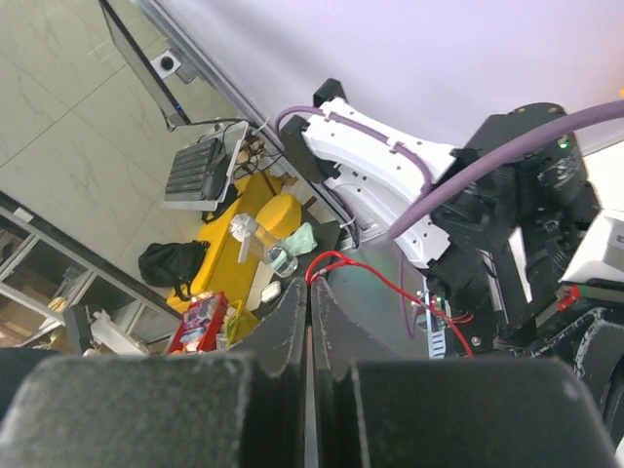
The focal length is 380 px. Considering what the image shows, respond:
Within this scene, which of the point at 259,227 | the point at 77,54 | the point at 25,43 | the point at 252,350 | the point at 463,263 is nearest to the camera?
the point at 252,350

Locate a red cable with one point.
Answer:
(336,258)

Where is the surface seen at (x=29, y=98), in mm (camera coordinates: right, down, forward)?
(-1744, -862, 2317)

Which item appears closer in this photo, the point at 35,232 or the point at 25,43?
the point at 35,232

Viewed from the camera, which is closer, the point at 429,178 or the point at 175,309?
the point at 429,178

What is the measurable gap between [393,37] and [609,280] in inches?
23.03

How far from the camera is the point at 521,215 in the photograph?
27.0 centimetres

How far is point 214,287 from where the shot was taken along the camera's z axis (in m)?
2.437

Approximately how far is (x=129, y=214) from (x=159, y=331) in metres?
0.858

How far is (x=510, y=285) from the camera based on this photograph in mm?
620

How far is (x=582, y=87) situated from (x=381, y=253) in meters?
0.488

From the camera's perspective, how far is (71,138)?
244.3 cm

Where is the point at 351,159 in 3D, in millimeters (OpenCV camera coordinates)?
(42, -88, 420)

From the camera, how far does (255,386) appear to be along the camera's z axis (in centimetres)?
3.9

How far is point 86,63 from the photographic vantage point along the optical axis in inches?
104.78

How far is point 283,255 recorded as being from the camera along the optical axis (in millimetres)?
1008

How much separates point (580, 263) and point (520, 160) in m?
0.070

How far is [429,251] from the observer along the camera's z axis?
0.546 meters
